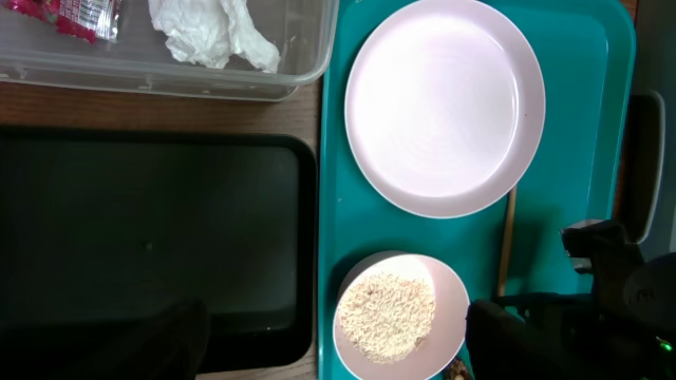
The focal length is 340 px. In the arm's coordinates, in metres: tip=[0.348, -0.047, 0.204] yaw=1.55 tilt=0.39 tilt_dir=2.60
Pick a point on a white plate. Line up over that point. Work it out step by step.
White plate: pixel (445, 95)
Spot straight below the gripper: (289, 201)
Offset right in the image ≈ 0.139 m
Offset up in the image ≈ 0.095 m
Image right, in the arm's axes = (cos(yaw), sin(yaw)) = (cos(1.55), sin(1.55)) = (0.021, 1.000)
Image up, in the arm's axes = (-sin(yaw), cos(yaw)) = (-1.000, 0.021)
Move = offset right × image right + offset up × image up = 0.139 × (0.021, 1.000) + 0.095 × (-1.000, 0.021) = (-0.092, 0.141) m
Goal = tip + move = (0.348, -0.047) + (-0.092, 0.141) = (0.256, 0.094) m
Length of the move = √((-0.092)² + 0.141²) = 0.168 m
Lined up before the move (within 0.02 m)? 0.168 ≥ 0.02, so no
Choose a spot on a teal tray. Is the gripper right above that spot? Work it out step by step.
Teal tray: pixel (578, 31)
Spot straight below the gripper: (289, 201)
Offset right in the image ≈ 0.278 m
Offset up in the image ≈ 0.163 m
Image right, in the arm's axes = (cos(yaw), sin(yaw)) = (cos(1.55), sin(1.55)) = (0.021, 1.000)
Image up, in the arm's axes = (-sin(yaw), cos(yaw)) = (-1.000, 0.021)
Move = offset right × image right + offset up × image up = 0.278 × (0.021, 1.000) + 0.163 × (-1.000, 0.021) = (-0.157, 0.281) m
Goal = tip + move = (0.348, -0.047) + (-0.157, 0.281) = (0.191, 0.234) m
Length of the move = √((-0.157)² + 0.281²) = 0.322 m
Lined up (within 0.02 m)? 0.322 ≥ 0.02, so no
